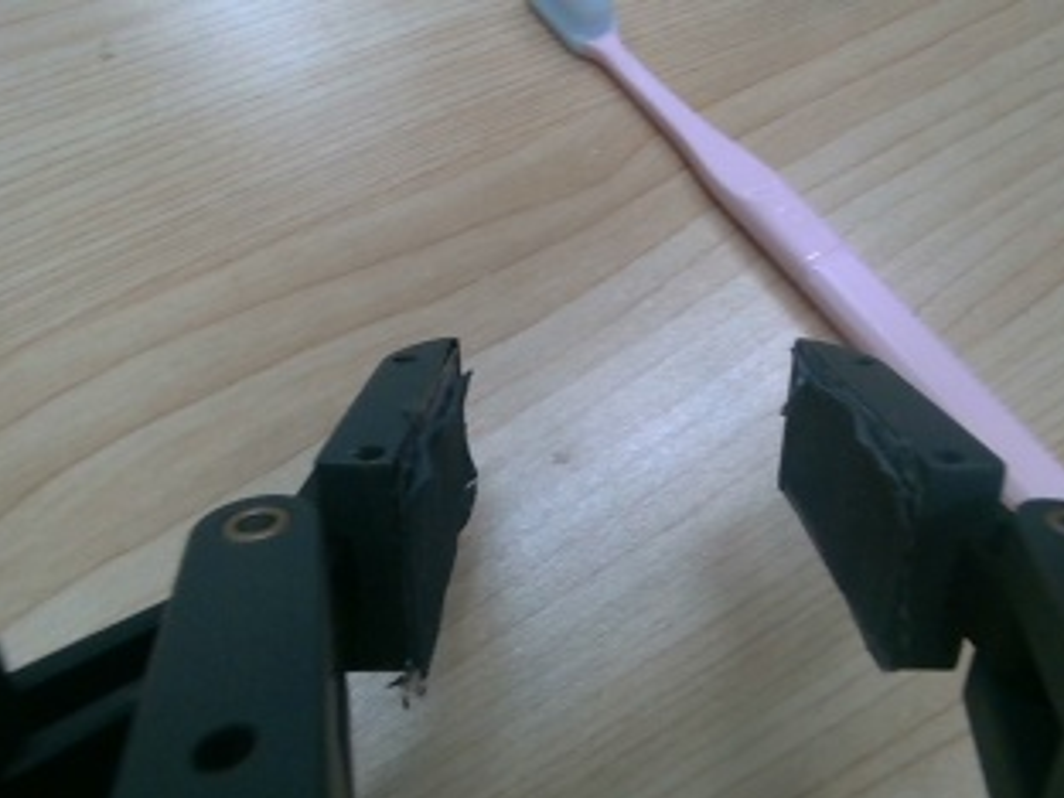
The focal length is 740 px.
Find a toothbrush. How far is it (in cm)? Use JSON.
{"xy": [809, 257], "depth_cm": 14.0}
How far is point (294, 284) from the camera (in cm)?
13.8
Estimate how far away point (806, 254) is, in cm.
14.0
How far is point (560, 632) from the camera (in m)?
0.113
